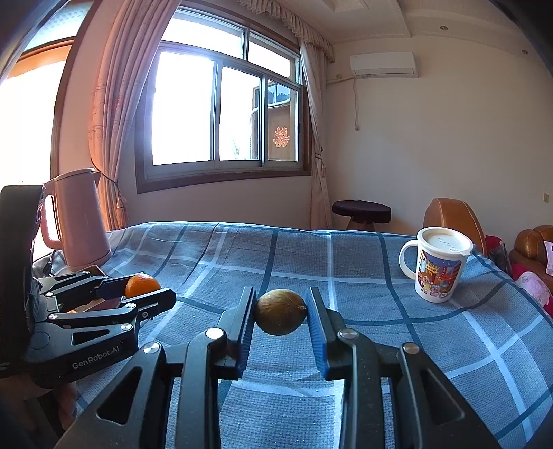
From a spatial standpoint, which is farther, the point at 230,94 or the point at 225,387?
the point at 230,94

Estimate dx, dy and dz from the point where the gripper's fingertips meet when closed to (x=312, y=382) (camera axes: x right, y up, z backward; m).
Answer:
(0.030, -0.096, -0.032)

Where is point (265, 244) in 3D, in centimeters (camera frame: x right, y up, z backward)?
(-2.4, -1.2, -39.4)

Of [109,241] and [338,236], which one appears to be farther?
[109,241]

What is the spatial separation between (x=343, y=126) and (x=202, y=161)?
5.657 feet

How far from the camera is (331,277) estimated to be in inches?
13.40

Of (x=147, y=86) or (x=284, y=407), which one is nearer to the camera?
(x=284, y=407)

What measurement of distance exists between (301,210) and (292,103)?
1222 millimetres

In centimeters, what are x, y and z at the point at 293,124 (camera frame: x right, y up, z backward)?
(16.1, 124.7, -209.6)

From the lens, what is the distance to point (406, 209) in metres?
1.983

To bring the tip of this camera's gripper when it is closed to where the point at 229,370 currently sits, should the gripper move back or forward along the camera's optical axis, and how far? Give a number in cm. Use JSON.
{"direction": "back", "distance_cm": 6.6}

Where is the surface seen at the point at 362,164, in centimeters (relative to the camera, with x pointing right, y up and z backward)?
(94.9, 82.9, -217.7)

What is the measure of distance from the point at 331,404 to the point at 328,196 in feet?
7.986

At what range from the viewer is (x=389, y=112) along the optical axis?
1.795 m

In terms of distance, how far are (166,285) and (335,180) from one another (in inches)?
94.82

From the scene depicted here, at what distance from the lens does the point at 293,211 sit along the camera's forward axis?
86.67 inches

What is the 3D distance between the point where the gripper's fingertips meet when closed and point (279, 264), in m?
0.236

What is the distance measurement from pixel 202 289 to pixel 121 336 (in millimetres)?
224

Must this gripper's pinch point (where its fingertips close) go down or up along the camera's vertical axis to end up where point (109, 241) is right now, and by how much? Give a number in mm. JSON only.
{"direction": "up", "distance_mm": 26}

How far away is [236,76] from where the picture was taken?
138.7cm

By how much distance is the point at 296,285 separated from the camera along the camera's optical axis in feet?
1.073

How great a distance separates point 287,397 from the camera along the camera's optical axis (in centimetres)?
14.6

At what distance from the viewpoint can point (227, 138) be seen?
1.528 meters

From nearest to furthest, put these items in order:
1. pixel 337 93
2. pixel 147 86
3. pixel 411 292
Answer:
pixel 411 292
pixel 147 86
pixel 337 93

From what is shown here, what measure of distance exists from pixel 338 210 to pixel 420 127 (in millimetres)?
1310

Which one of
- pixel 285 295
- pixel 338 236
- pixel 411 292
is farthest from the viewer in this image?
pixel 338 236

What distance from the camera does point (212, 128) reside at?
1.360 metres
